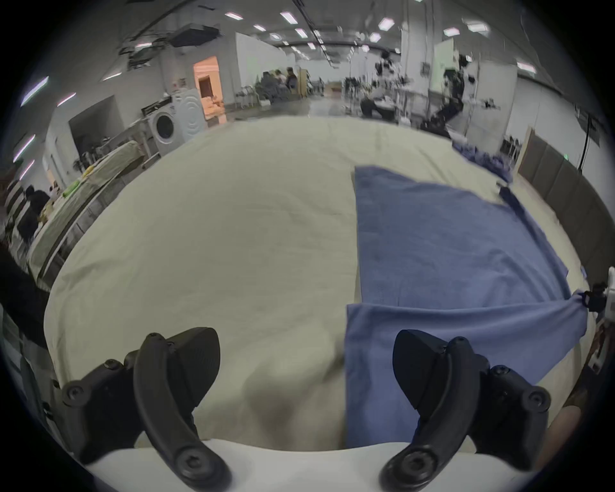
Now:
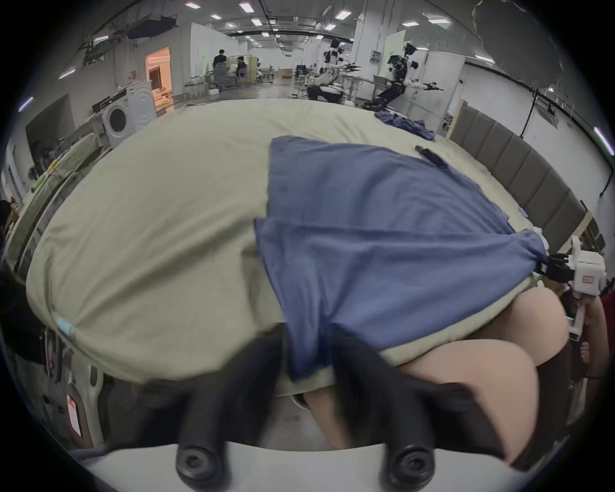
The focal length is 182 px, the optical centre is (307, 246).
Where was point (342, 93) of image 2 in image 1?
[396, 108]
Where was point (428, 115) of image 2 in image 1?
[485, 136]
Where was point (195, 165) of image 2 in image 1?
[243, 261]
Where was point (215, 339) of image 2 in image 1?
out of view
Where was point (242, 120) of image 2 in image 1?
[309, 153]
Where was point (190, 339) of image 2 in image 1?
out of view
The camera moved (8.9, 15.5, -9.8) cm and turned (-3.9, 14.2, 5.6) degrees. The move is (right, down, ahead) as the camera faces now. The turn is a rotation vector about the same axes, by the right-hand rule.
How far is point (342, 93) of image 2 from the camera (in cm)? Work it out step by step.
Match in image 1: (396, 108)
Lens distortion: too large to triangulate
Estimated depth ≈ 310.3 cm
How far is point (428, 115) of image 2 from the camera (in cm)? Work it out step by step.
Match in image 1: (485, 136)
Lens distortion: too large to triangulate
Estimated depth ≈ 211.5 cm
